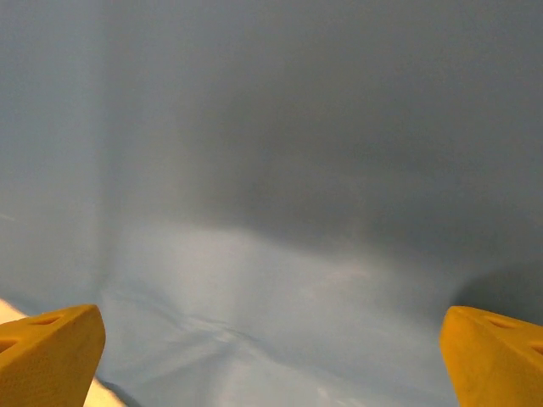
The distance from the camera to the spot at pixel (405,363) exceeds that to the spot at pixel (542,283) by 22 mm.
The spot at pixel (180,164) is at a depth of 125 mm.
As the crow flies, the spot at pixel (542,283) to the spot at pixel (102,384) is 217 mm.
